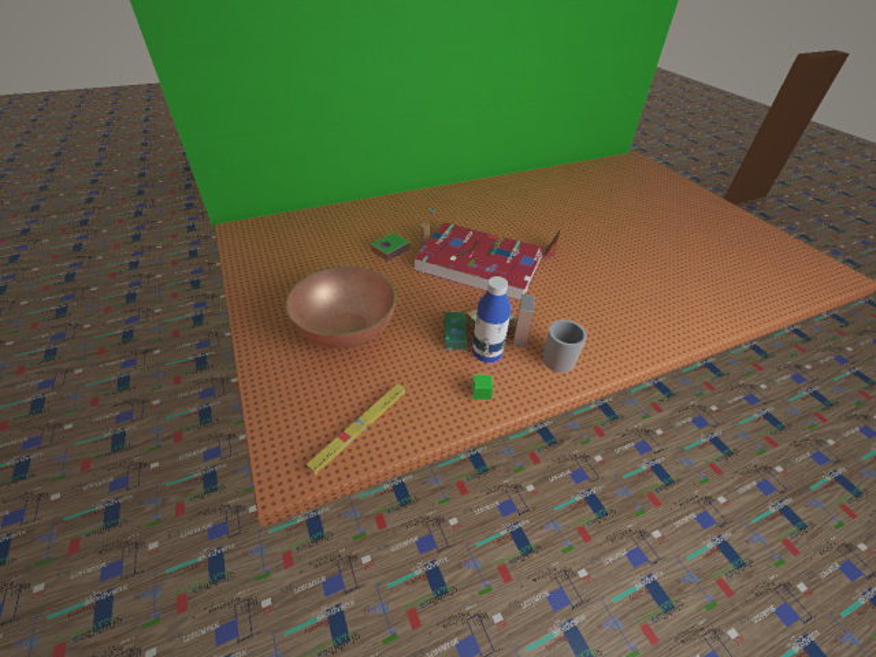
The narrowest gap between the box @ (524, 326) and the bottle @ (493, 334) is 22 mm.
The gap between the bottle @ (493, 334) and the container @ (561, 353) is 67 mm.
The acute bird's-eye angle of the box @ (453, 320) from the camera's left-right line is 89°.
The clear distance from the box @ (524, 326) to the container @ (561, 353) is 31 mm.
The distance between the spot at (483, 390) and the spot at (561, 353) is 144 mm.
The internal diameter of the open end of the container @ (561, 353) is 52 mm.
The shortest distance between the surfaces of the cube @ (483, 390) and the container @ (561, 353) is 108 mm.
